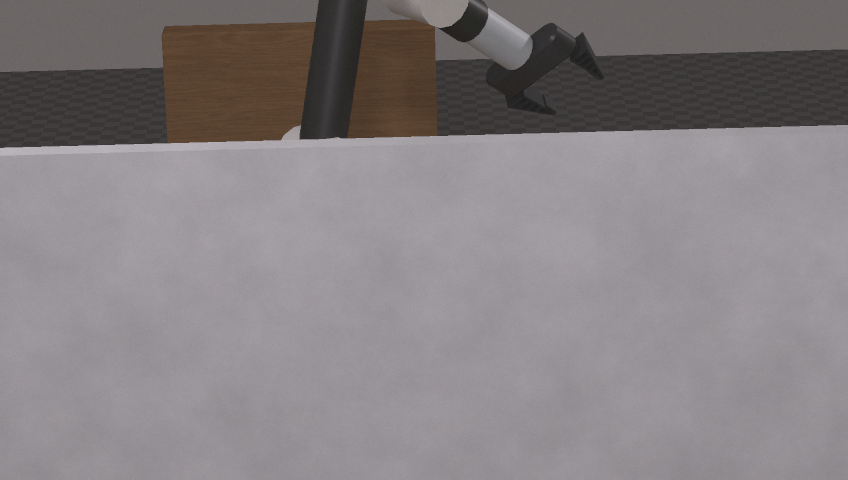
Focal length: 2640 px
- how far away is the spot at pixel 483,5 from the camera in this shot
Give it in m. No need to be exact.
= 2.7
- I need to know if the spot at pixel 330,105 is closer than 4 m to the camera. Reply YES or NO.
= YES
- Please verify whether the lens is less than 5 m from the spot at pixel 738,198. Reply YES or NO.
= YES
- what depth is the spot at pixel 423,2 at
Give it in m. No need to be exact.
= 2.6
